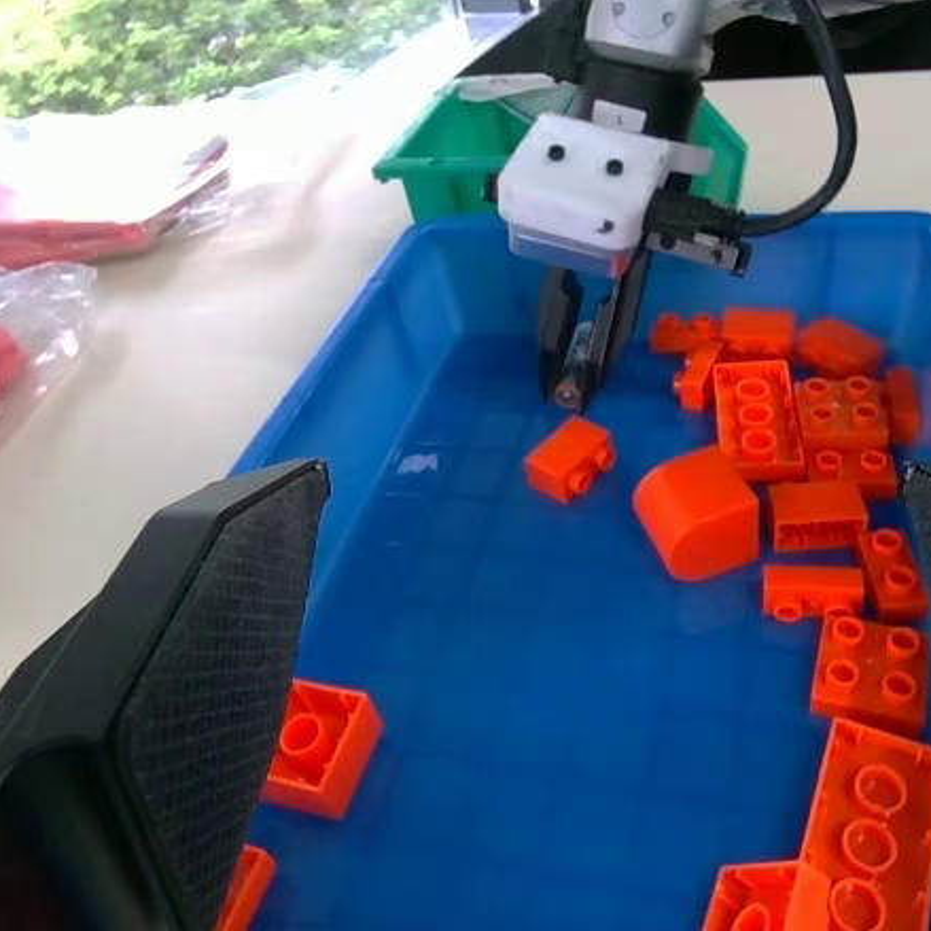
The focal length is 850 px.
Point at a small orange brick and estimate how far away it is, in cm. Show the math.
Pixel: (571, 461)
Endpoints: (540, 490), (603, 427)
Size in the image = √((603 - 540)² + (490 - 427)²) = 89 px
Actual size ≈ 3.3 cm
Depth = focal length × actual size / size in the image = 850 × 3.3 / 89 = 31.5 cm
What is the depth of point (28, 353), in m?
0.446
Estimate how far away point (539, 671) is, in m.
0.261
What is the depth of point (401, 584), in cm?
29.3
